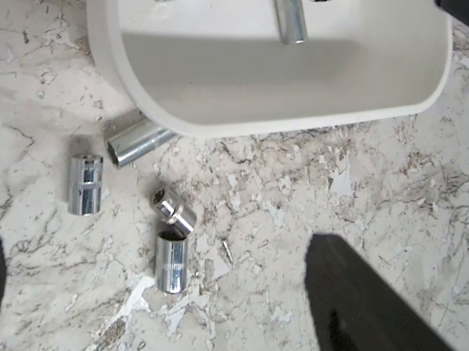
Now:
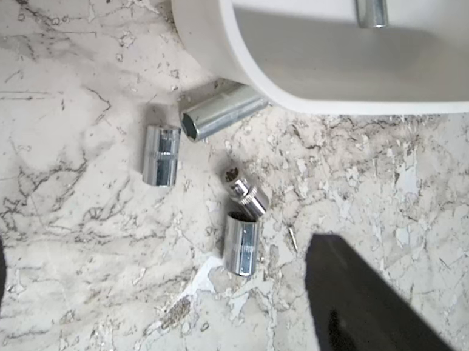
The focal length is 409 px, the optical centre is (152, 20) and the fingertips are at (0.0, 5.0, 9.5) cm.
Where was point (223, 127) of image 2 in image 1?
[147, 151]
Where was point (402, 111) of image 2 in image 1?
[321, 123]
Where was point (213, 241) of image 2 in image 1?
[146, 261]
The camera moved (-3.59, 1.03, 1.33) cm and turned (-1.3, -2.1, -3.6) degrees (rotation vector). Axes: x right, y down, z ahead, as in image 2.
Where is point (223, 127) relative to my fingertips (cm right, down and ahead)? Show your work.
Same point in image 1: (147, 151)
Lens distortion: small
With the camera's turn undone = (147, 151) rotated by (1.3, 2.1, 3.6) degrees = (154, 141)
Shift in x = 154 − 223 = -69 px
Pixels from centre = 154 − 152 = 2 px
Depth = (focal length × move right − pixels from centre × move ahead) / shift = (409 × (-3.59) − 2 × 1.33) / (-69) = (-1468.31 − 2.66) / (-69) = -1470.97 / (-69) = 21.3 cm
Right of the camera ≈ 3.7 cm
Down from the camera ≈ 5.2 cm
From the fingertips = (right, down, depth) − fingertips = (3.7, 5.2, 21.3) − (0.0, 5.0, 9.5) = (3.7, 0.2, 11.8) cm
Between the fingers? no
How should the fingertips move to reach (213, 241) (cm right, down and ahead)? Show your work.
Same point in image 1: (146, 261)
Lens distortion: small
With the camera's turn undone = (146, 261) rotated by (1.3, 2.1, 3.6) degrees = (146, 248)
Shift in x = 146 − 213 = -67 px
Pixels from centre = 146 − 152 = -6 px
Depth = (focal length × move right − pixels from centre × move ahead) / shift = (409 × (-3.59) − (-6) × 1.33) / (-67) = (-1468.31 − (-7.98)) / (-67) = -1460.33 / (-67) = 21.8 cm
Right of the camera ≈ 3.2 cm
Down from the camera ≈ 11.0 cm
From the fingertips = (right, down, depth) − fingertips = (3.2, 11.0, 21.8) − (0.0, 5.0, 9.5) = (3.2, 6.0, 12.3) cm
Between the fingers? no
